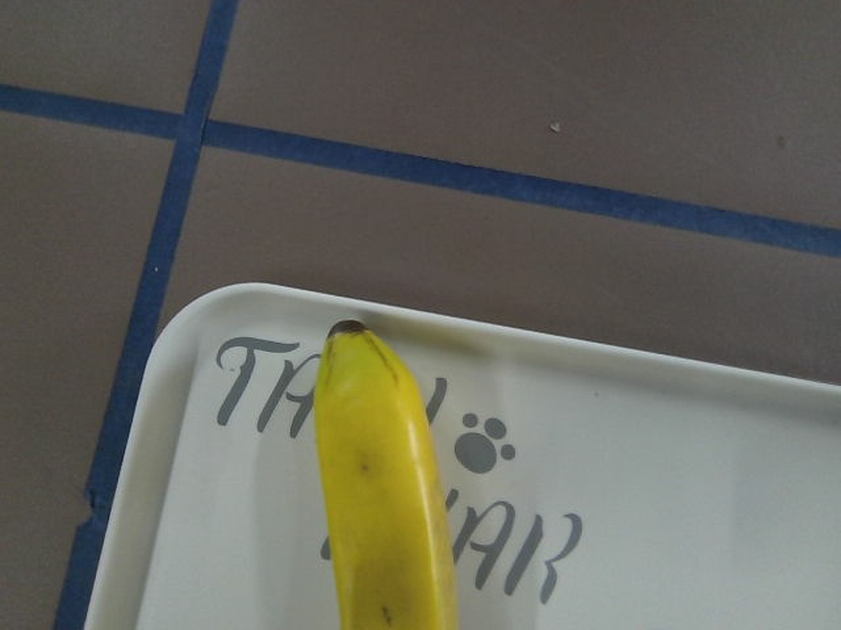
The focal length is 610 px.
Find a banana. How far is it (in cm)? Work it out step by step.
Position in the image: (384, 499)
Edge pixels: (321, 486), (436, 470)
Size in pixels = √((436 - 321)² + (486 - 470)²) = 116 px
Real size ≈ 3.3 cm
Distance = focal length × real size / size in pixels = 610 × 3.3 / 116 = 17.4 cm
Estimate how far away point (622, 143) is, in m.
0.21
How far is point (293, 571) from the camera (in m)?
0.20
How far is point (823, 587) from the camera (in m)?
0.19
